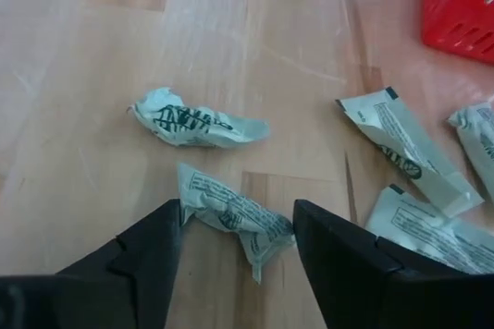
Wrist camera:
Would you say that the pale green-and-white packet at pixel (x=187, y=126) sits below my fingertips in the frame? No.
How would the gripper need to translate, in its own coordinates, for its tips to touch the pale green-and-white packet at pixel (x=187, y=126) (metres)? The fingertips need to go 0.022 meters to the left, 0.029 meters up and 0.020 meters forward.
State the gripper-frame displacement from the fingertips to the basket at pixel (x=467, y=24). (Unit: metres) I'd say 0.105 meters to the right, 0.068 meters up and 0.056 meters forward.
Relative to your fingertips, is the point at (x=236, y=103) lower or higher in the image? In the image, the point at (x=236, y=103) appears higher than the fingertips.
